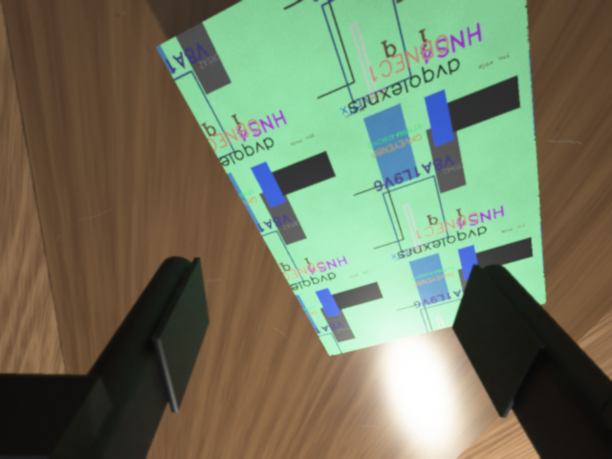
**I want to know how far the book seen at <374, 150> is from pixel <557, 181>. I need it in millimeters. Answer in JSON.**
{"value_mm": 104}

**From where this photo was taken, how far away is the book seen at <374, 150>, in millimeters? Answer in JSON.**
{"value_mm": 149}

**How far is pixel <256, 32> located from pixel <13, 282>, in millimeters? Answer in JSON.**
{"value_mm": 234}

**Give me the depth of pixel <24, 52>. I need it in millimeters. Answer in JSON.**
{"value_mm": 148}

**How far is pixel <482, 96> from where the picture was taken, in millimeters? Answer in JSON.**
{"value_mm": 136}

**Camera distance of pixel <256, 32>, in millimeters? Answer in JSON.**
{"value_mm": 127}

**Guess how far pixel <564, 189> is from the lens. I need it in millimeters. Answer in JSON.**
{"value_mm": 173}

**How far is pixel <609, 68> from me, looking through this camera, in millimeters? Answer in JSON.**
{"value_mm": 144}

